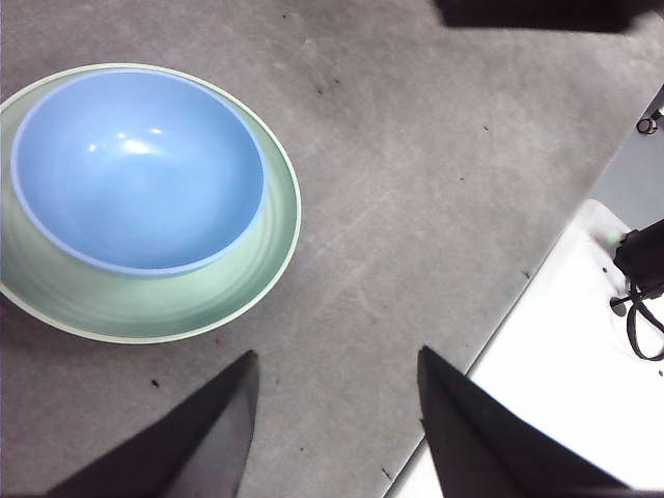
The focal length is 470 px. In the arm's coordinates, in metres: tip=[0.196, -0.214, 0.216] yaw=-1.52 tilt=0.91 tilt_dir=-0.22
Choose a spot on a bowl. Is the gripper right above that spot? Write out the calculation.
Bowl: at (135, 166)
Spot straight below the gripper: (239, 449)
Offset right in the picture: about -0.086 m
Offset up in the picture: about 0.158 m
Picture right, in the arm's axes = (cos(yaw), sin(yaw)) = (cos(-1.52), sin(-1.52)) = (0.051, -0.999)
Picture up, in the arm's axes = (-sin(yaw), cos(yaw)) = (0.999, 0.051)
Move = offset right * picture right + offset up * picture up = -0.086 * (0.051, -0.999) + 0.158 * (0.999, 0.051) = (0.153, 0.094) m
Goal = tip + move = (0.196, -0.214) + (0.153, 0.094) = (0.349, -0.120) m
Distance to move = sqrt(0.153^2 + 0.094^2) = 0.180 m
Lined up (within 0.02 m)? 0.180 >= 0.02, so no
